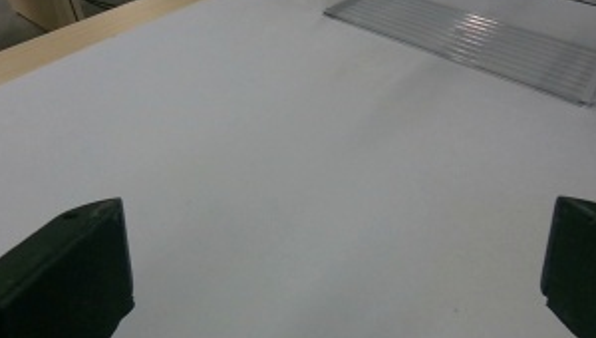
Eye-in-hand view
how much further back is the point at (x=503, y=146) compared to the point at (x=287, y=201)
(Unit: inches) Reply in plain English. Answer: The point at (x=503, y=146) is 1.5 inches farther back.
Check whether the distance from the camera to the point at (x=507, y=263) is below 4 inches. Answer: No.
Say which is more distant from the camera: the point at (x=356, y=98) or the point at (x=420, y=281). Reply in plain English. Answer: The point at (x=356, y=98) is the farther one.
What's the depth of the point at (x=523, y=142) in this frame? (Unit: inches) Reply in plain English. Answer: Roughly 11.7 inches.
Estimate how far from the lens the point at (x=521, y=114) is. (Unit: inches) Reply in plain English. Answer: The camera is 12.5 inches from the point at (x=521, y=114).
